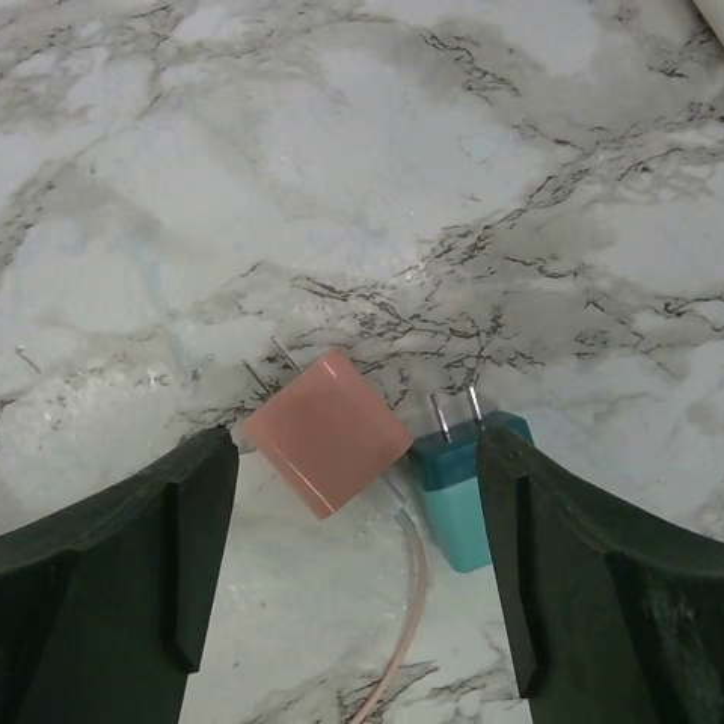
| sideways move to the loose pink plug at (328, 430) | 1.1 centimeters to the left |
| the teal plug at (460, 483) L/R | right |
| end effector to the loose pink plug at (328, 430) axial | 2.6 centimeters |
